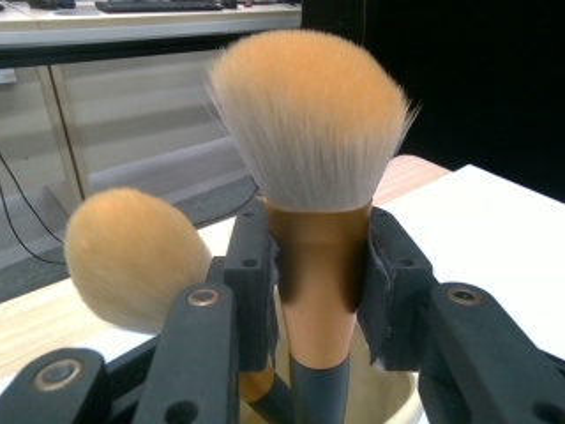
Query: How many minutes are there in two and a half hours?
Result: 150 minutes
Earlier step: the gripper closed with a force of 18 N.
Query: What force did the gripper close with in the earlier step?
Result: 18 N
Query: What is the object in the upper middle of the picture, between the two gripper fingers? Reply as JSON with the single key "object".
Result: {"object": "makeup brush"}
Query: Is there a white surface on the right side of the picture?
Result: Yes, there is a flat white surface on the right side.
Query: Estimate depth: point (189, 20).
Result: It's about 125.7 centimetres away.
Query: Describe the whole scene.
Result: A dark gripper is closed around a makeup brush with a gold-coloured band and soft orange and white bristles. A second, rounder brush leans to the left, and both are over a cream container. Behind them are a light wooden surface with something flat and white on it, pale panels with thin black cables, and a dark area at the upper right.
Query: Relative to the camera, is point (128, 113) nearer than the makeup brush located at (311, 159)?
Result: no
Query: Is point (152, 317) nearer to the camera than point (385, 274), or the other way round?
Result: point (385, 274)
Query: Along the viewing direction, how far away is point (286, 121)?
Result: 7.4 centimetres.
